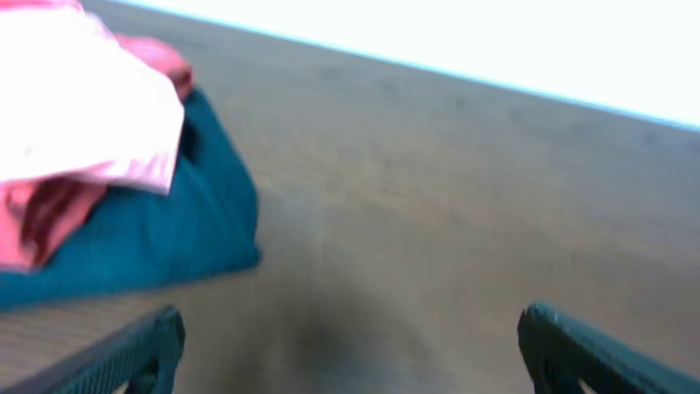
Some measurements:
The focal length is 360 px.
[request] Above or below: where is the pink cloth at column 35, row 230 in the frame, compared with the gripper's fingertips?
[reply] above
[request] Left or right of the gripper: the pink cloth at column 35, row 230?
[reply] left
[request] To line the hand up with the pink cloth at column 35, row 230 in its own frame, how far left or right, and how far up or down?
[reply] 6.6 in left, 1.0 in down
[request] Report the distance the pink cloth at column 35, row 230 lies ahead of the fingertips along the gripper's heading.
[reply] 3.5 in
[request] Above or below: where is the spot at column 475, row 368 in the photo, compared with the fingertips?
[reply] below
